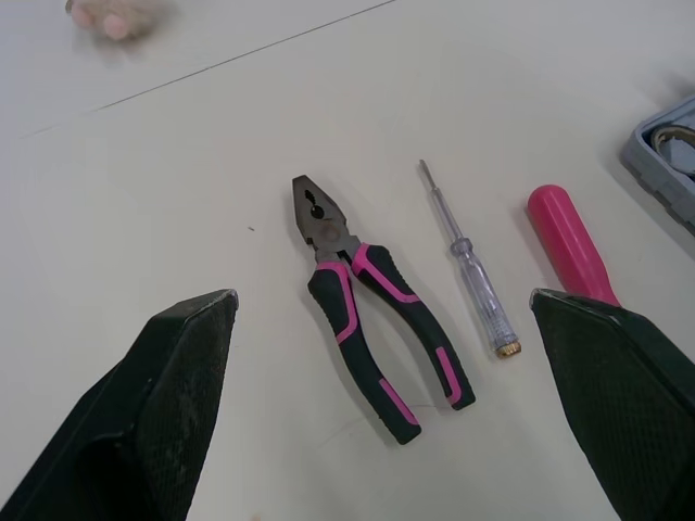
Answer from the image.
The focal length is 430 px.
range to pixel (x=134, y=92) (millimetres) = 305
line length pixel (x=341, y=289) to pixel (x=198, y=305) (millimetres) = 143
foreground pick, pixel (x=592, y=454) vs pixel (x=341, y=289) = pixel (x=592, y=454)
